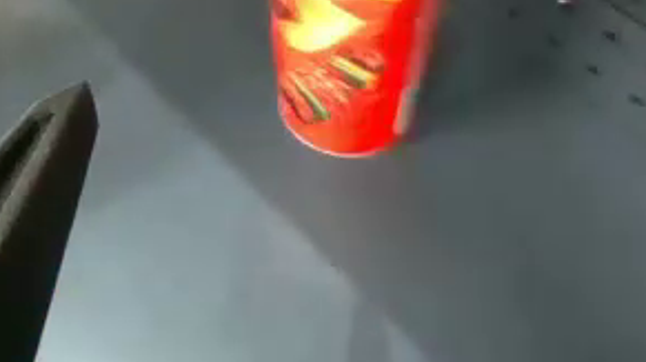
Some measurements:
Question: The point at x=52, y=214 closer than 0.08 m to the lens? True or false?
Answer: false

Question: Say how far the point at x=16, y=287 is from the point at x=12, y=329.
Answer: approx 5 mm

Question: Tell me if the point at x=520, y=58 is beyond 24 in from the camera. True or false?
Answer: false

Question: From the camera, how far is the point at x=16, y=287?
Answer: 92 mm or so.

